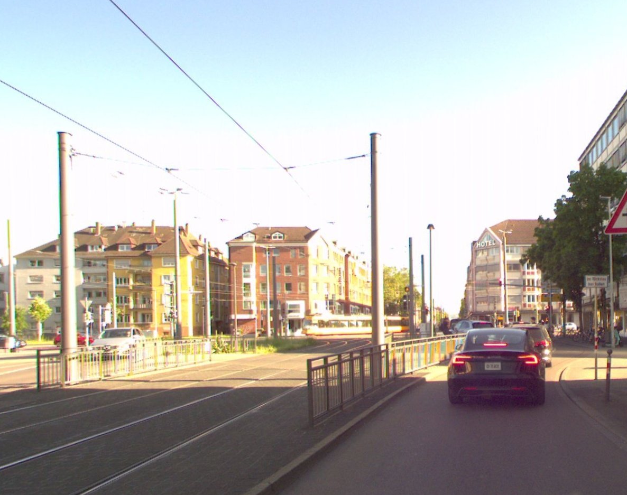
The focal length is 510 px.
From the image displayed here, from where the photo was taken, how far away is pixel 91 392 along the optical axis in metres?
13.4

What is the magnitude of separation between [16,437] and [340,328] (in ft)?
243

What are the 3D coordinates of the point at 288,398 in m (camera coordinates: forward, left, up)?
(10.39, 0.44, -2.95)

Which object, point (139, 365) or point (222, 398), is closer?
point (222, 398)

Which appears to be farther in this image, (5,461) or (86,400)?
(86,400)

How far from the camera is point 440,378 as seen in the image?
13.4 metres

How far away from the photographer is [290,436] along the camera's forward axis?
6.66 meters

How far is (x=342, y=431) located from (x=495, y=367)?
10.6 feet

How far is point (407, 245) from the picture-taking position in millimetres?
30048

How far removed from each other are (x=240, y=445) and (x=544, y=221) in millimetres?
43895

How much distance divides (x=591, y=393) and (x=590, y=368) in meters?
5.70

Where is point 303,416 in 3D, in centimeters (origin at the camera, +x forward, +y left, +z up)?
(819, 13, -262)

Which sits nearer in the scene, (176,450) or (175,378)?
(176,450)

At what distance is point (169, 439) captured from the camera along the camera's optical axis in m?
7.19

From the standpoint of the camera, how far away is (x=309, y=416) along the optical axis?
308 inches

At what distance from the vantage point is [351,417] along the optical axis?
770 cm

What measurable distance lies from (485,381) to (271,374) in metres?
8.60

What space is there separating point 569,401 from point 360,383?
405cm

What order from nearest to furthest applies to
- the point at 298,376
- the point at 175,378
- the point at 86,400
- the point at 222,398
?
1. the point at 222,398
2. the point at 86,400
3. the point at 298,376
4. the point at 175,378

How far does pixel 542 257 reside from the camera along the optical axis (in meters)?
37.8

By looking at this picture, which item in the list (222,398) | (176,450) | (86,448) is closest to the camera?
(176,450)

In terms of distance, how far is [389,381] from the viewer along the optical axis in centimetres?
1224

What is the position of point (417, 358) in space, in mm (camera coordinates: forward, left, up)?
(14163, -2934, -3088)
